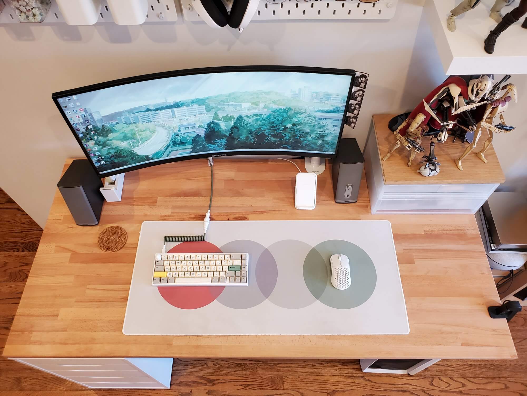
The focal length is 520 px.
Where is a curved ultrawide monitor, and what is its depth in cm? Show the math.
Pixel: (208, 114)
Endpoints: (69, 125), (347, 102)
Size in pixels = √((347 - 69)² + (125 - 102)²) = 279 px
True size ≈ 77.8 cm
Distance = focal length · true size / size in pixels = 520 · 77.8 / 279 = 145.0 cm
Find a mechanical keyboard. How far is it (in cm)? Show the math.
Pixel: (200, 269)
Endpoints: (154, 270), (247, 268)
Size in pixels = √((247 - 154)² + (270 - 268)²) = 93 px
True size ≈ 27.3 cm
Distance = focal length · true size / size in pixels = 520 · 27.3 / 93 = 152.6 cm
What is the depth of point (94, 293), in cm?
150.6
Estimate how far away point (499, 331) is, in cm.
142.9
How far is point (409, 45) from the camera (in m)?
1.455
